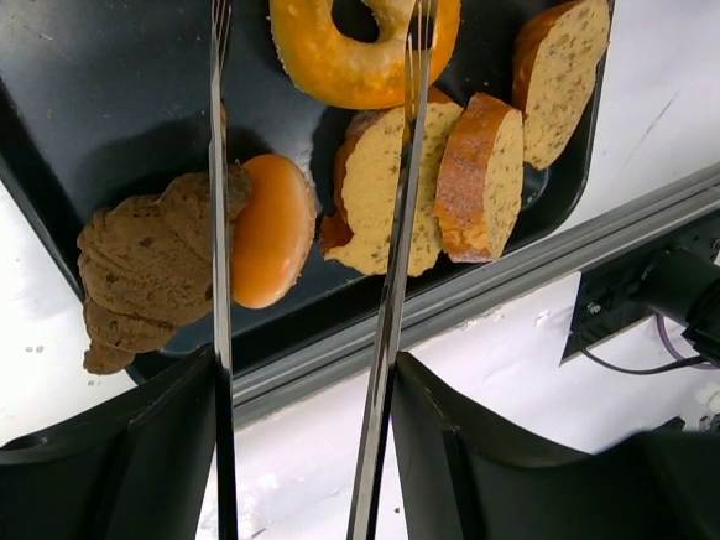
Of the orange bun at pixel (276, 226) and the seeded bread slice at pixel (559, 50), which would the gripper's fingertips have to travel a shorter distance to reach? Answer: orange bun
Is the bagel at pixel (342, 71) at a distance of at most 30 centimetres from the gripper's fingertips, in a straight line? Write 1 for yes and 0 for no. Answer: 1
